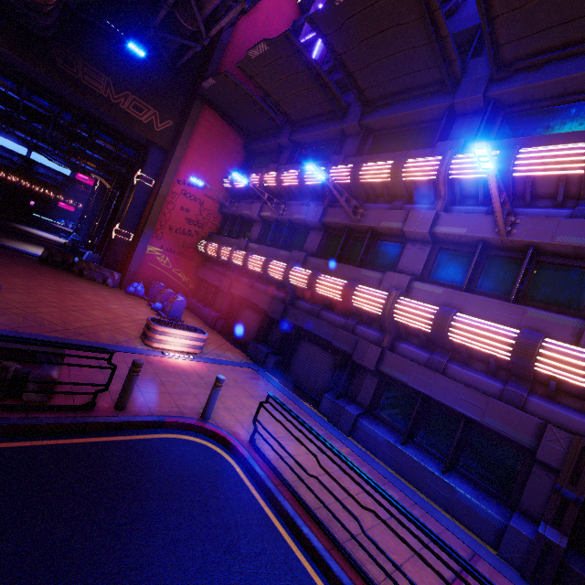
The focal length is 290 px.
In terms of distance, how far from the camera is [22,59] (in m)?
14.1

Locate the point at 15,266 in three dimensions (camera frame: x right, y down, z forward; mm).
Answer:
(-12872, -1213, 13617)

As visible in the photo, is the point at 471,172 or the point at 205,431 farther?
the point at 471,172

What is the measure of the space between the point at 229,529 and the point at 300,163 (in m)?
16.4

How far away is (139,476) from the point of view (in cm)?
486

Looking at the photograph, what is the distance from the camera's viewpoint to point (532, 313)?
7.02 meters

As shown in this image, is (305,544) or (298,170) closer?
(305,544)

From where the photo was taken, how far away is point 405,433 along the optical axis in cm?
835

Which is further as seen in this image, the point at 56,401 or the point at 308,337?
the point at 308,337

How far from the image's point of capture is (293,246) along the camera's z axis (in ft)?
49.0

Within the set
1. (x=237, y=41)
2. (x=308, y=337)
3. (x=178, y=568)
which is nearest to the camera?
(x=178, y=568)

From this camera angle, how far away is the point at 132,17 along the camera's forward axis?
16.7 metres

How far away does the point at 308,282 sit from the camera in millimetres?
11609

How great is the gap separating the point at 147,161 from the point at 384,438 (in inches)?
796

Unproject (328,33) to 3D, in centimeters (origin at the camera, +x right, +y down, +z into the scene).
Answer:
(128, -922, 1041)

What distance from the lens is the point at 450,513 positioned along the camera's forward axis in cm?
705

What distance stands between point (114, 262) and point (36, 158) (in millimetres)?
37096

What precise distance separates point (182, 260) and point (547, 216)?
18492 millimetres

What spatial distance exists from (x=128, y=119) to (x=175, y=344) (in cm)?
1487

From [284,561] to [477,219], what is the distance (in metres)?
9.18

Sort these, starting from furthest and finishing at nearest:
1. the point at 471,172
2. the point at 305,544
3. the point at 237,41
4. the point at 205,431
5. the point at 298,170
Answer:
the point at 237,41 → the point at 298,170 → the point at 471,172 → the point at 205,431 → the point at 305,544

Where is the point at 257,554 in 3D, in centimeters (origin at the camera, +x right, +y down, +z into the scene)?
(-52, 386, 431)

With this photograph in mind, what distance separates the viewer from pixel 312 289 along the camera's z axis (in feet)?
37.8
